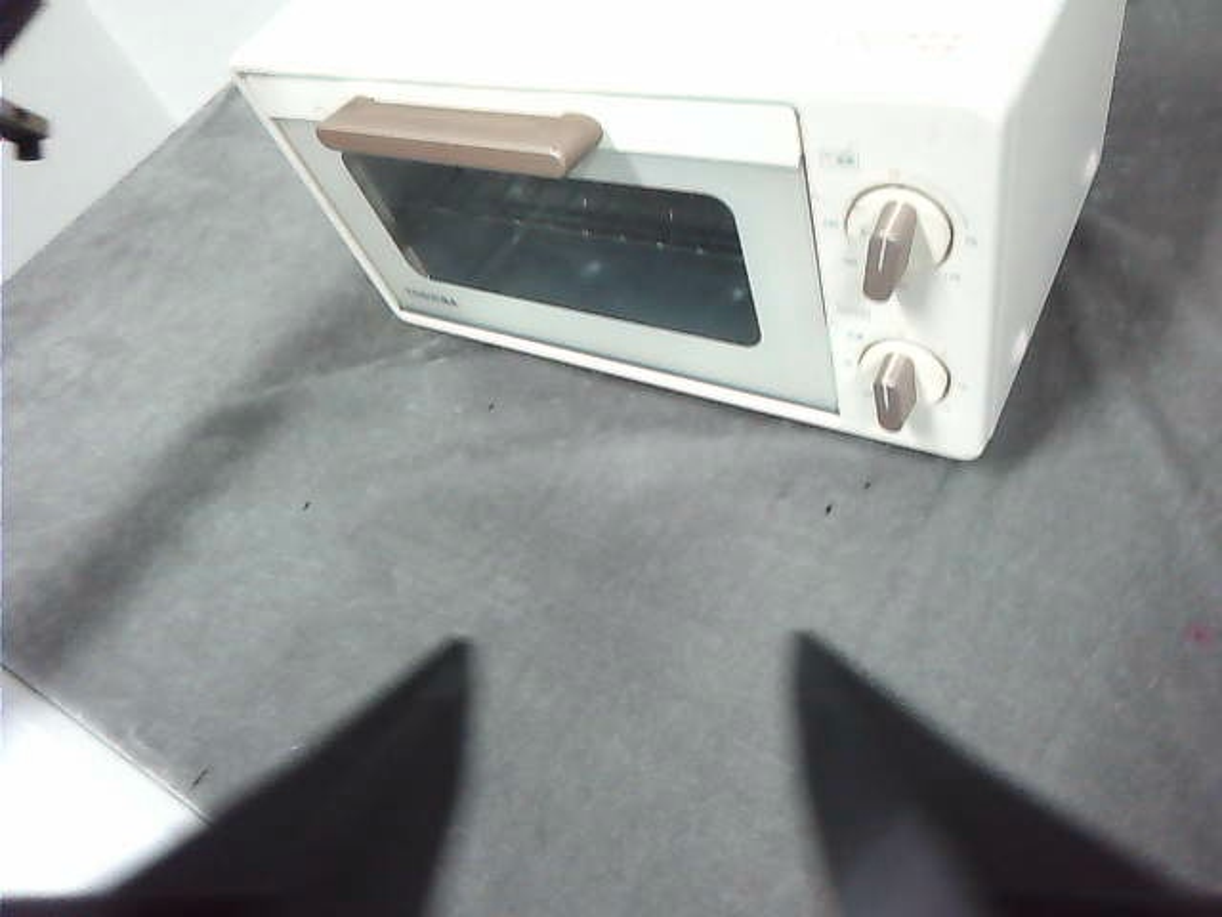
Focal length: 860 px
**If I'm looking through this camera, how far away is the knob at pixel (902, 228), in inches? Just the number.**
11.1

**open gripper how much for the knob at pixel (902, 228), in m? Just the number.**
0.028

